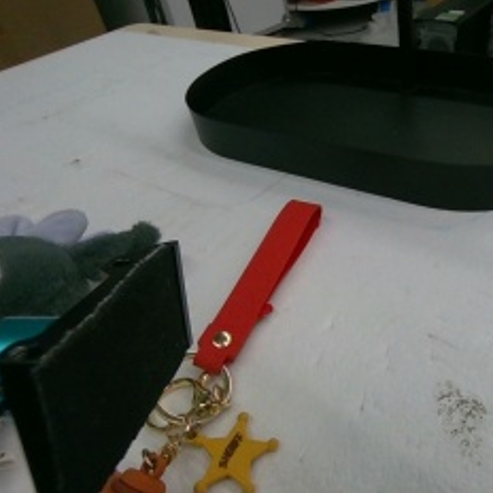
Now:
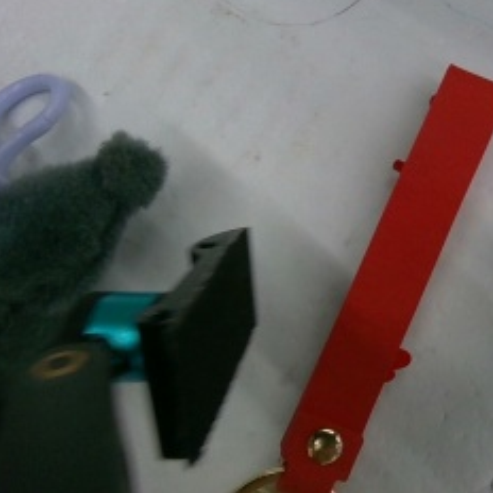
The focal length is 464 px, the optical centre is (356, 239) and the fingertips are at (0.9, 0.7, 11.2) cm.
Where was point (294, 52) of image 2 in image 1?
[227, 214]
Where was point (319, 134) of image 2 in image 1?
[236, 239]
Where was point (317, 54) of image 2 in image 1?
[239, 213]
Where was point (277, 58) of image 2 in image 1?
[219, 216]
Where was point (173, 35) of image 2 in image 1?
[170, 213]
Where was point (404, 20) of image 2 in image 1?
[281, 198]
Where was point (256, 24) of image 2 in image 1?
[210, 206]
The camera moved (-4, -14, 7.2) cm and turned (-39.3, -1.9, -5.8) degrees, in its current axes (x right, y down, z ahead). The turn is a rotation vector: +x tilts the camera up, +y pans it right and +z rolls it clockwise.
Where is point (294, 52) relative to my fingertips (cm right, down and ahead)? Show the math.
Same point in image 1: (227, 214)
Lens distortion: small
Without the rotation = (227, 214) rotated by (39.3, 1.9, 5.8) degrees = (225, -201)
Shift in y = -201 − 52 = -253 px
Pixels from centre = -201 − 239 = -440 px
Depth = (focal length × move down − pixels from centre × move ahead) / shift = (464 × (-14) − (-440) × 7.2) / (-253) = (-6496 − (-3168)) / (-253) = -3328 / (-253) = 13.2 cm
Right of the camera = (x − centre x) × depth / focal length = (294 − 356) × 13.2 / 464 = -1.8 cm
Down from the camera = (y − centre y) × depth / focal length = (52 − 239) × 13.2 / 464 = -5.3 cm
From the fingertips = (right, down, depth) − fingertips = (-1.8, -5.3, 13.2) − (0.9, 0.7, 11.2) = (-2.7, -6.0, 2.0) cm
If I closed now, would that point be between the fingertips? no
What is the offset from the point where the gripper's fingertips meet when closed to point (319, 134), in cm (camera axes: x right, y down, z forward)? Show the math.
Same point in image 1: (236, 239)
Lens distortion: small
Without the rotation = (236, 239) rotated by (39.3, 1.9, 5.8) degrees = (240, -156)
Shift in y = -156 − 134 = -290 px
Pixels from centre = -156 − 239 = -395 px
Depth = (focal length × move down − pixels from centre × move ahead) / shift = (464 × (-14) − (-395) × 7.2) / (-290) = (-6496 − (-2844)) / (-290) = -3652 / (-290) = 12.6 cm
Right of the camera = (x − centre x) × depth / focal length = (319 − 356) × 12.6 / 464 = -1.0 cm
Down from the camera = (y − centre y) × depth / focal length = (134 − 239) × 12.6 / 464 = -2.9 cm
From the fingertips = (right, down, depth) − fingertips = (-1.0, -2.9, 12.6) − (0.9, 0.7, 11.2) = (-1.9, -3.6, 1.4) cm
If I closed now, would that point be between the fingertips? no
